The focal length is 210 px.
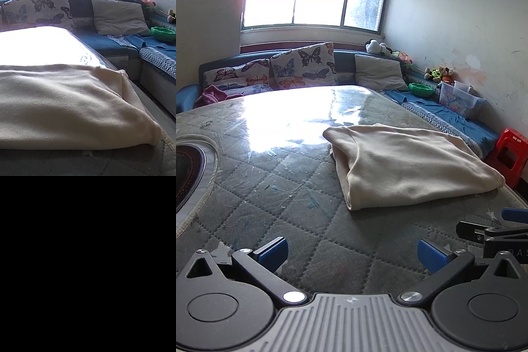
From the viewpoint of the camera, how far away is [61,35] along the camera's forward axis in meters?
0.572

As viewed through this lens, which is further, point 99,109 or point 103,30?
point 103,30

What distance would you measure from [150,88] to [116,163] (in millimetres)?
1525

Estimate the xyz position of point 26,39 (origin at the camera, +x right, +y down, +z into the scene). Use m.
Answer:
(-0.157, -0.136, 0.527)

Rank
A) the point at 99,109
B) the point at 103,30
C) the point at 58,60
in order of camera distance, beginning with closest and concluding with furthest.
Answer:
the point at 99,109
the point at 58,60
the point at 103,30

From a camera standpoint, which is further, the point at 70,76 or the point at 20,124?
the point at 70,76

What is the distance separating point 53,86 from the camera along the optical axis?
0.259m

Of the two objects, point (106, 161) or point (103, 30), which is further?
point (103, 30)

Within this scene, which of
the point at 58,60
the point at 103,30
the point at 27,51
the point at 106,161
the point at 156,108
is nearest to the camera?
the point at 106,161

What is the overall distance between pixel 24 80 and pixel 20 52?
19.4 cm

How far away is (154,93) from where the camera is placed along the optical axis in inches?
62.85

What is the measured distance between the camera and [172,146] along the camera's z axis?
8.91 inches

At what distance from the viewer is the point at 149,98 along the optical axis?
1.644m

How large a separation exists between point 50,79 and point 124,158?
0.496ft

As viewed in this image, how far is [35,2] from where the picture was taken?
176.3 cm

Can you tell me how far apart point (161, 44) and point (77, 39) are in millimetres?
1462

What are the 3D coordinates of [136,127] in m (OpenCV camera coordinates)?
(0.053, 0.040, 0.213)

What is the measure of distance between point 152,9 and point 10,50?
2.242 meters

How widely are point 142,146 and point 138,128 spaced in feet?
0.084

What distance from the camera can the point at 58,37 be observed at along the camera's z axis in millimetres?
551

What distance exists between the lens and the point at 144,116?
0.727 feet

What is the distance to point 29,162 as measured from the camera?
186 millimetres

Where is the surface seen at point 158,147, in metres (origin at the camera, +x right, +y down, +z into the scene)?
(0.085, 0.064, 0.223)
